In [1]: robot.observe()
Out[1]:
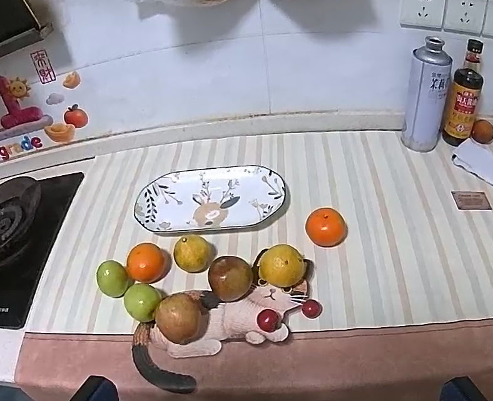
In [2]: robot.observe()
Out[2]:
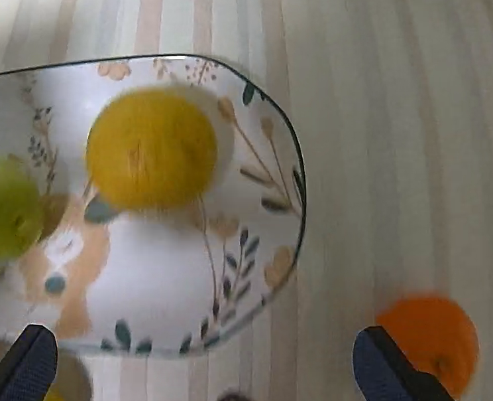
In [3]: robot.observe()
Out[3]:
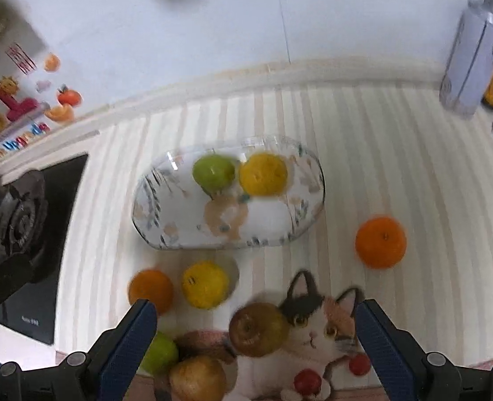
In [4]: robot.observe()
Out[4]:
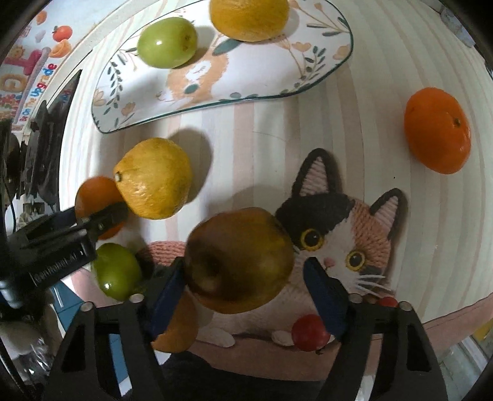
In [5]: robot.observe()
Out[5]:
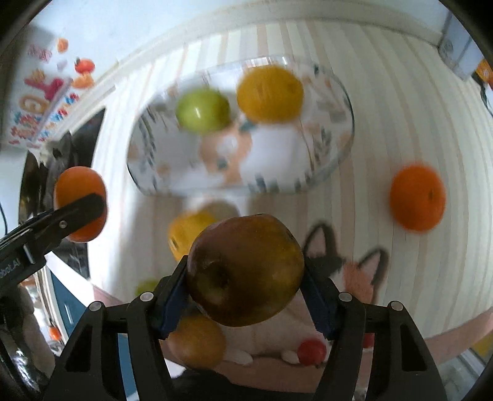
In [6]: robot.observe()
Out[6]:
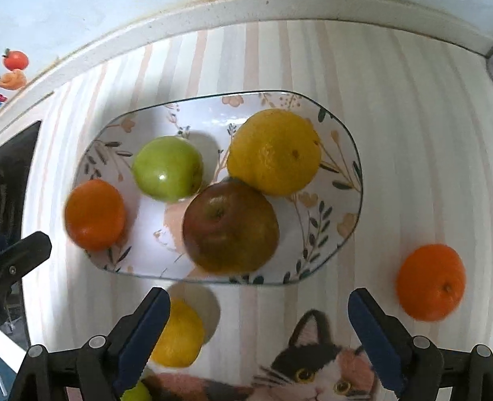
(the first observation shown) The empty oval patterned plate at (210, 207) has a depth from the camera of 699 mm.
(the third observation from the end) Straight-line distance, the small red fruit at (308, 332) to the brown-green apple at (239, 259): 87 mm.
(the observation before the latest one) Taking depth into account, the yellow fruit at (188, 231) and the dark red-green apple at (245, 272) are 89 mm apart.
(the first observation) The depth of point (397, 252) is 585 mm.
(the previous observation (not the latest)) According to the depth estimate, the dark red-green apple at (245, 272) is 78 mm from the camera.
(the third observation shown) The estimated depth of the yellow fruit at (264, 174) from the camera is 325 mm.
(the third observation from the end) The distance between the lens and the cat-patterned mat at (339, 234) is 123 mm.
